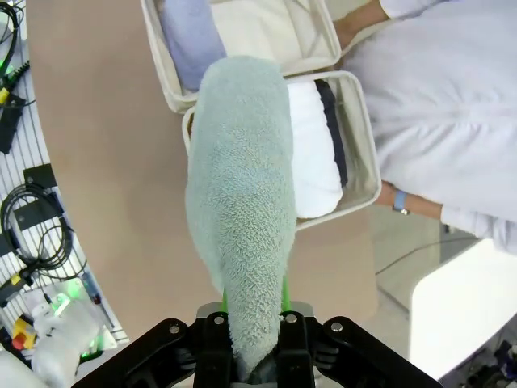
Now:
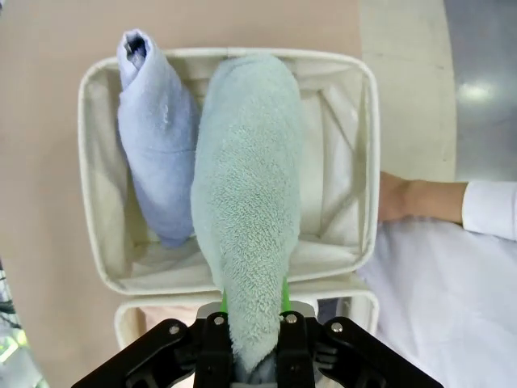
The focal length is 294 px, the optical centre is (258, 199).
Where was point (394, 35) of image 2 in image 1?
out of view
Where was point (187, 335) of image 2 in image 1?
on the gripper
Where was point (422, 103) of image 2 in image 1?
hidden
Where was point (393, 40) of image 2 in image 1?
out of view
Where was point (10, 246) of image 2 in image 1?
[64, 160]
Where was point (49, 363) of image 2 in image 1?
[109, 272]
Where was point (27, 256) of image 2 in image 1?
[81, 160]
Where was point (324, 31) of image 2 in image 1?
out of view
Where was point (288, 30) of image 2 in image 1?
out of view
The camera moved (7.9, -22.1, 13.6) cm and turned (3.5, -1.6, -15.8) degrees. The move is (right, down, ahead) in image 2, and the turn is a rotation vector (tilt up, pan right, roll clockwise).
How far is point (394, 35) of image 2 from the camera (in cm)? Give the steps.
Same point in image 1: out of view, so can't triangulate
Estimated depth ≈ 120.3 cm
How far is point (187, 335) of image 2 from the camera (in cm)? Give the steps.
Same point in image 1: it moves with the camera, so can't triangulate
Estimated depth ≈ 9.6 cm
